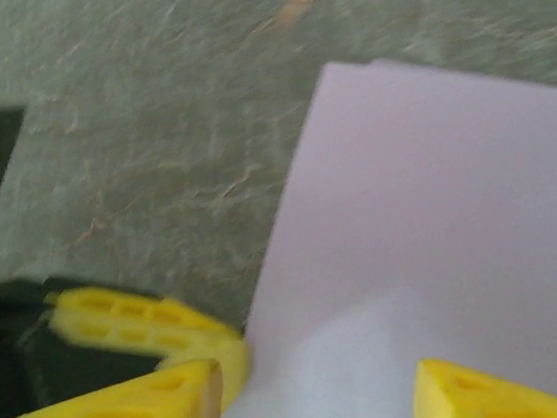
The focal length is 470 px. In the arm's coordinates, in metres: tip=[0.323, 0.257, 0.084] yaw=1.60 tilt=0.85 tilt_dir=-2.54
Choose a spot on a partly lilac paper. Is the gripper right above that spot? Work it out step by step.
Partly lilac paper: at (450, 205)
Where the gripper would land: (431, 355)
Error right in the picture ≈ 0.009 m
Error up in the picture ≈ 0.048 m
Picture right, in the arm's axes = (cos(yaw), sin(yaw)) = (cos(1.60), sin(1.60)) = (-0.029, 1.000)
Picture up, in the arm's axes = (-sin(yaw), cos(yaw)) = (-1.000, -0.029)
Move = error right · picture right + error up · picture up = 0.009 · (-0.029, 1.000) + 0.048 · (-1.000, -0.029) = (-0.048, 0.008) m
New position = tip + move = (0.323, 0.257) + (-0.048, 0.008) = (0.275, 0.265) m
Distance to move = √((-0.048)² + 0.008²) = 0.049 m
Lined up (within 0.02 m)? 0.049 ≥ 0.02, so no
